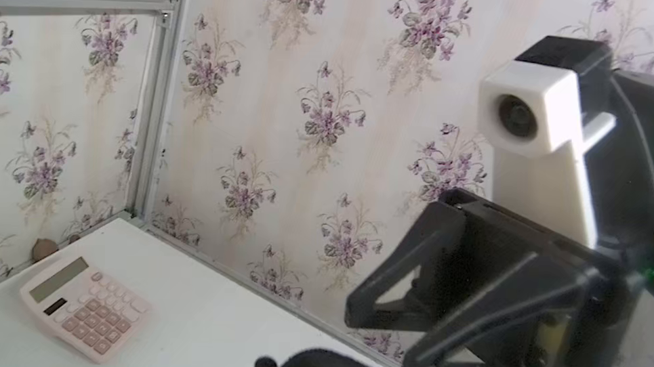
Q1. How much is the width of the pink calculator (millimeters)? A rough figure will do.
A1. 108 mm

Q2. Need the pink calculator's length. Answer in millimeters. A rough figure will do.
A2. 152 mm

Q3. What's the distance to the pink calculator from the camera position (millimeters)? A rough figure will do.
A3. 628 mm

